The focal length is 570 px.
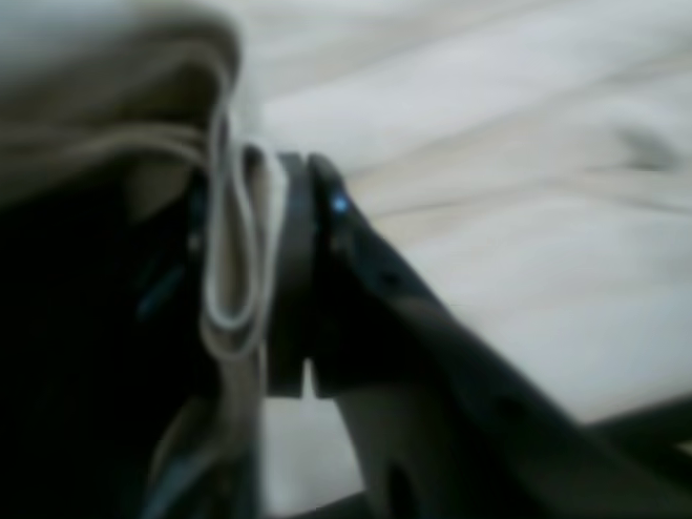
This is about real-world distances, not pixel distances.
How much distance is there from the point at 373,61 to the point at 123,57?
0.239 feet

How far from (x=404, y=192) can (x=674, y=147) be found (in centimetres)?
10.3

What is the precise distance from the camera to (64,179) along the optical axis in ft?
0.485

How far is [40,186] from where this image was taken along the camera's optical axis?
147 mm

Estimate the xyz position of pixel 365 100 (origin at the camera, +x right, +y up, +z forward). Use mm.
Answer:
(5, 47, 169)

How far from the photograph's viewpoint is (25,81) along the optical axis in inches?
5.51

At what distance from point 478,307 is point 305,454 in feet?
0.236

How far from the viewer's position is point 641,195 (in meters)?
0.216

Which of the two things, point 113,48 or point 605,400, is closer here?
point 113,48

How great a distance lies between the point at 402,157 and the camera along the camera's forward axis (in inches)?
6.89

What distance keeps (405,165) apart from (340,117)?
0.025 m

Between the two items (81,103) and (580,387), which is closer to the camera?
(81,103)

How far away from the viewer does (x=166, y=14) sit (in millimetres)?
149

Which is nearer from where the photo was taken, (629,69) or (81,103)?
(81,103)

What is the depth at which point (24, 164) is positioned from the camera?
0.474 feet

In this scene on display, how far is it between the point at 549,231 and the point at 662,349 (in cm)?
5.8

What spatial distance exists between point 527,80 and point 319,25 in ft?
0.236

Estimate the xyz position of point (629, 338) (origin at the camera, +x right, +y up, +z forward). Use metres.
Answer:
(0.095, -0.026, 0.214)

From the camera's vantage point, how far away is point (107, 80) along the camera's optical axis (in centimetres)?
14.5

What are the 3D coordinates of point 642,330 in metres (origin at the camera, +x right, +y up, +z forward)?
(0.101, -0.024, 0.216)

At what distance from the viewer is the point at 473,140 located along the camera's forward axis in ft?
0.603
